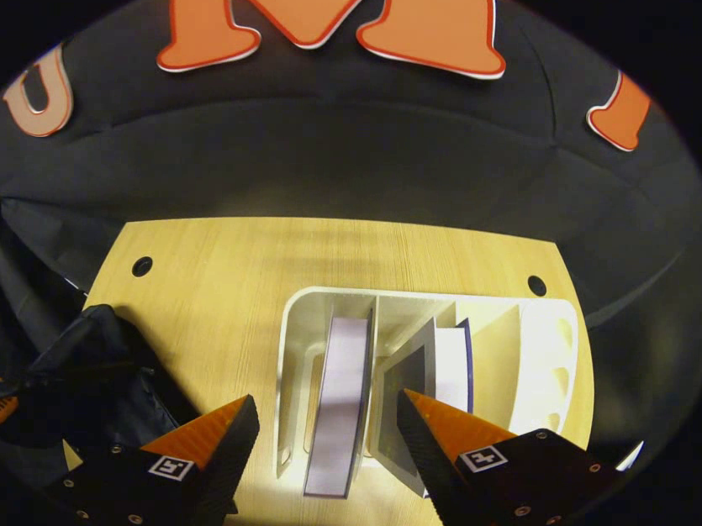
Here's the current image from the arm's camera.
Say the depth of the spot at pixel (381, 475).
The spot at pixel (381, 475) sits about 28.1 centimetres away.
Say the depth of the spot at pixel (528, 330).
The spot at pixel (528, 330) sits about 27.0 centimetres away.
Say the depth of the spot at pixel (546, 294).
The spot at pixel (546, 294) sits about 47.5 centimetres away.
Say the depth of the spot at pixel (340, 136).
The spot at pixel (340, 136) sits about 35.2 centimetres away.
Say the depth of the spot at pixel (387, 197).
The spot at pixel (387, 197) sits about 48.1 centimetres away.
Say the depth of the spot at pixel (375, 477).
The spot at pixel (375, 477) sits about 27.9 centimetres away.
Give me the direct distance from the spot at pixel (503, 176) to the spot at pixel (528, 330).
Best guess: 28.3 centimetres.
